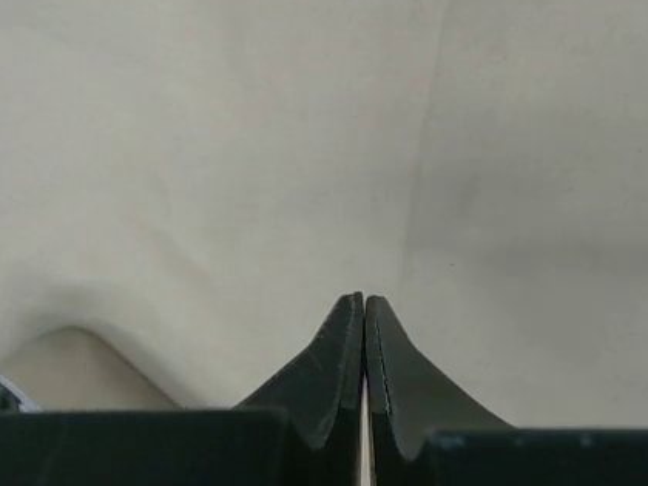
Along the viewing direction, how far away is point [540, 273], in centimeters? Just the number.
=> 17.1
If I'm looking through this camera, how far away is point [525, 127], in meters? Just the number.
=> 0.159
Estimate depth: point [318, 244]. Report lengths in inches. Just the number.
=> 7.7
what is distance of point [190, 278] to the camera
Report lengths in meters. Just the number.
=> 0.221
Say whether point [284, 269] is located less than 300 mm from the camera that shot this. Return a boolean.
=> True
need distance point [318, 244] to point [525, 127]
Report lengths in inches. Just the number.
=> 2.9
